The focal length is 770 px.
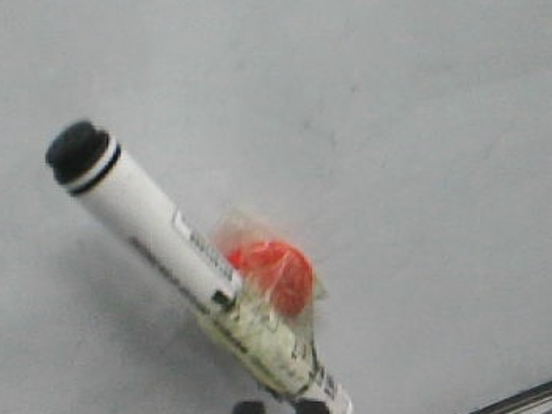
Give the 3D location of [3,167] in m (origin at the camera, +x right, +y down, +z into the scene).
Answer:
(-0.064, -0.009, 0.184)

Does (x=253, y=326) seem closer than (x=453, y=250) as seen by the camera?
Yes

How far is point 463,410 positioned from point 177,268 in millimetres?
142

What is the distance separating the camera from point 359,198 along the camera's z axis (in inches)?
8.54

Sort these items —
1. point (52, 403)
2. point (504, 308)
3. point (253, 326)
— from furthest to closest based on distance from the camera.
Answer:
point (504, 308) > point (52, 403) > point (253, 326)

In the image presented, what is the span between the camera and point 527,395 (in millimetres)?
280

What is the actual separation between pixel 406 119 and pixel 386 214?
29 millimetres

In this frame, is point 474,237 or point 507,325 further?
point 507,325

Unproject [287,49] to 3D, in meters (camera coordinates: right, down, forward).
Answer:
(0.003, -0.038, 0.190)

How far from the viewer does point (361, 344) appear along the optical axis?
9.61 inches

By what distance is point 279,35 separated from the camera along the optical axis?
7.37 inches

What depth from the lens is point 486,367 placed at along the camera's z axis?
267mm

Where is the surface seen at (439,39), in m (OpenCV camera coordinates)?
(0.042, -0.043, 0.200)

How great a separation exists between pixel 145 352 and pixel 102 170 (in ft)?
0.242

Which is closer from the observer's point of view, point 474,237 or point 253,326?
point 253,326

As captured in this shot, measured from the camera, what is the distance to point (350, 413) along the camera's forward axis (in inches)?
9.18

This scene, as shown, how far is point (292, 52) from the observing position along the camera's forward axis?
190 millimetres

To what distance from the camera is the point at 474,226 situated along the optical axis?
0.766 feet

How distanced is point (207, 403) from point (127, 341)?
0.037 metres

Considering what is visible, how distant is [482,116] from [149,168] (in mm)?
92

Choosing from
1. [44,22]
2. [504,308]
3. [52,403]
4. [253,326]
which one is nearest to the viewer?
[44,22]

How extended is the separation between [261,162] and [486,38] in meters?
0.067

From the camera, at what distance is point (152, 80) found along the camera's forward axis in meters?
0.184
